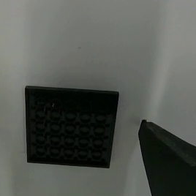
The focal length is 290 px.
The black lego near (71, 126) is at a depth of 15 centimetres.
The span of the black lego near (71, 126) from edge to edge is 5 centimetres.
